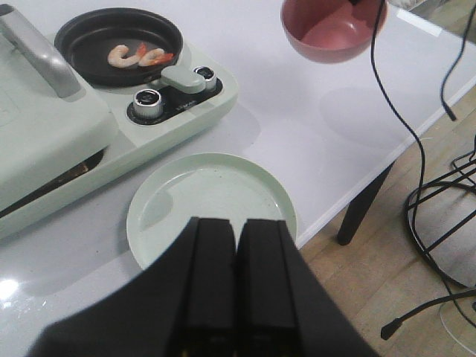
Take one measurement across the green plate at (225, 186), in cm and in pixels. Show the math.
Physical size ≈ 18.0 cm
Edges: (127, 219), (283, 189)
Size in pixels = √((283 − 127)² + (219 − 189)²) = 159 px
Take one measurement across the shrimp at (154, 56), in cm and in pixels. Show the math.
Physical size ≈ 4.1 cm
Edges: (139, 60), (169, 53)
Size in pixels = √((169 − 139)² + (60 − 53)²) = 31 px
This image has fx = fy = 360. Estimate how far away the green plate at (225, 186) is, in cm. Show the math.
Depth = focal length × physical size / size in pixels = 360 × 18.0 / 159 = 40.8 cm
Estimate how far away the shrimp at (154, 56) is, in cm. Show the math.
Depth = focal length × physical size / size in pixels = 360 × 4.1 / 31 = 47.6 cm
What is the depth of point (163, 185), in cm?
43.3
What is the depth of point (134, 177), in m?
0.445
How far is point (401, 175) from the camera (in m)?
1.565
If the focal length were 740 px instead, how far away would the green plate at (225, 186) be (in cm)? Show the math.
Depth = focal length × physical size / size in pixels = 740 × 18.0 / 159 = 83.8 cm
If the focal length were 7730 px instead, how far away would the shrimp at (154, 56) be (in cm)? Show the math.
Depth = focal length × physical size / size in pixels = 7730 × 4.1 / 31 = 1022.4 cm
